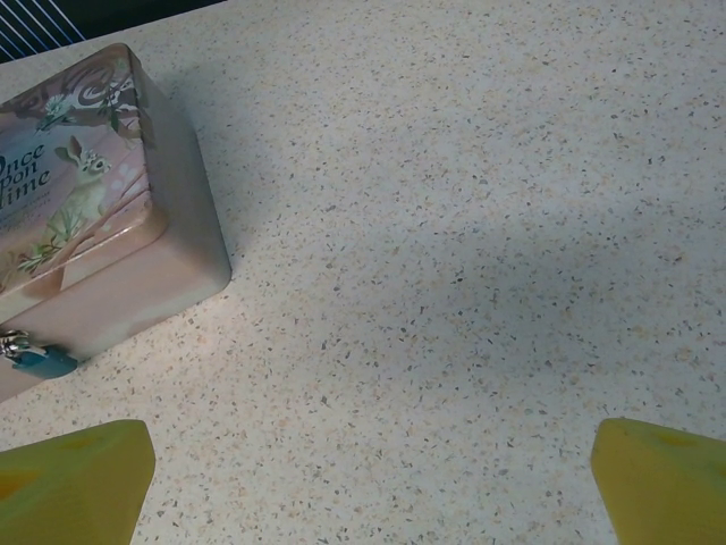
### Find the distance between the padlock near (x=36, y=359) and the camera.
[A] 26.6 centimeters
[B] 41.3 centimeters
A

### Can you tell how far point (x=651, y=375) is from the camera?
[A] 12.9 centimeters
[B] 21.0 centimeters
B

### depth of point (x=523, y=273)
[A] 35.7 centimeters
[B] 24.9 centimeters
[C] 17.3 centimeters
B

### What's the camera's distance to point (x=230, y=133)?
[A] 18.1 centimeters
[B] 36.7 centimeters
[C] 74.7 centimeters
B

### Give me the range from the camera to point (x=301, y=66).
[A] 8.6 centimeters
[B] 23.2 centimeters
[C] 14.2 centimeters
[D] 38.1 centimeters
D

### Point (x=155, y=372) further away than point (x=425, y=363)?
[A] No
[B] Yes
B

